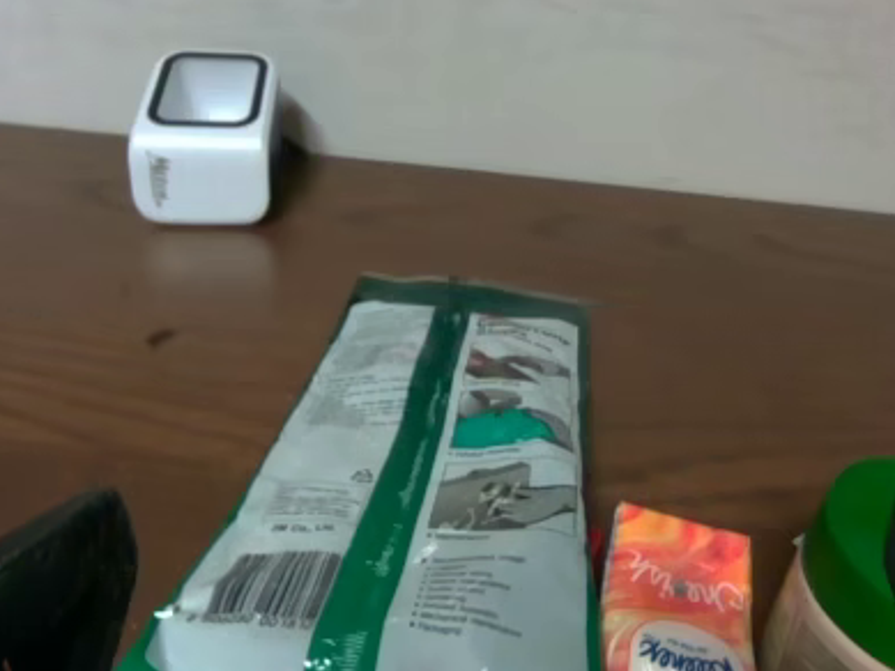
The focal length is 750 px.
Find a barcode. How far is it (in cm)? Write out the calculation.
Pixel: (270, 591)
Edge pixels: (215, 589), (330, 589)
Size in pixels = 330 - 215 = 115 px
Real size ≈ 3.7 cm
Depth = focal length · real size / size in pixels = 750 · 3.7 / 115 = 24.1 cm
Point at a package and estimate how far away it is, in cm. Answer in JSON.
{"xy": [389, 580], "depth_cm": 23.5}
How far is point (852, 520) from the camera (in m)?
0.215
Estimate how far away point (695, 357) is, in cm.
42.1
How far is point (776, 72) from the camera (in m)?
0.565
